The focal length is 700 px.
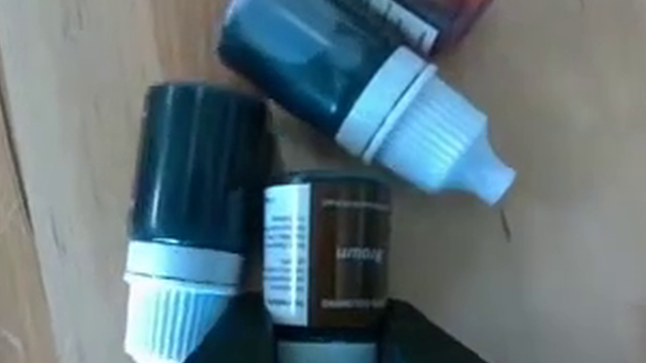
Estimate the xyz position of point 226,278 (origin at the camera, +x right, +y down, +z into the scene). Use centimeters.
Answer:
(-1.4, 1.4, 9.9)

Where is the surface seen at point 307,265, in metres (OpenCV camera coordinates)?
(-0.002, 0.011, 0.089)

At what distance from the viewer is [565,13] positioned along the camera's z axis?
118 millimetres

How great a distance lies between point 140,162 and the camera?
102mm

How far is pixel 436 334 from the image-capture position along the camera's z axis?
0.301 ft

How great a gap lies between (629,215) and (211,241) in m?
0.07

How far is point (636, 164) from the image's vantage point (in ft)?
0.37

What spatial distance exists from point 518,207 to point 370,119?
0.03 meters

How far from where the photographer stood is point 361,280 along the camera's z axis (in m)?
0.09

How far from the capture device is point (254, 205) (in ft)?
0.34

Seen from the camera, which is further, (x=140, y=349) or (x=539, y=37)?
(x=539, y=37)

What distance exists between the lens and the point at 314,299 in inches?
3.50

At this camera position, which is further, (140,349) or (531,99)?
(531,99)

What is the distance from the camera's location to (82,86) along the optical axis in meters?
0.12

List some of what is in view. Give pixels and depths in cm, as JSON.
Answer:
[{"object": "brown bottle", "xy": [327, 284], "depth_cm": 8.9}]

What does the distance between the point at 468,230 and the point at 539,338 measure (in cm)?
2.0

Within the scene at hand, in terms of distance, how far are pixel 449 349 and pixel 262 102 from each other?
1.80 inches
